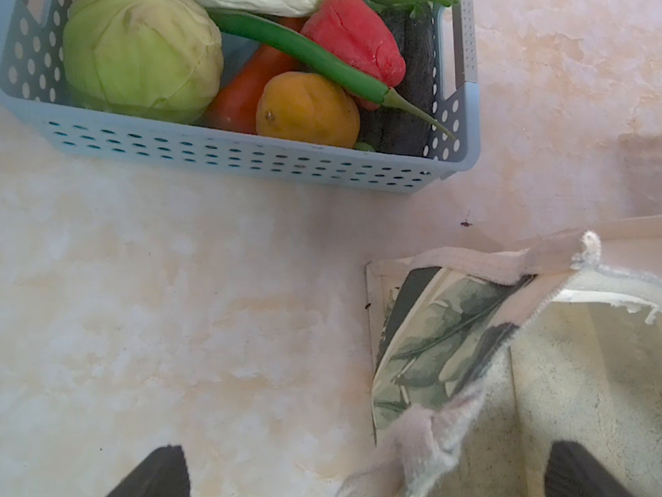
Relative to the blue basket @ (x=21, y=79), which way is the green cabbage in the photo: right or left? Right
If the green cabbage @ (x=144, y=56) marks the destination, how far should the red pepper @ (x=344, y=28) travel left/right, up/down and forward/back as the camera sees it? Left 113 mm, then down 36 mm, then back 58 mm
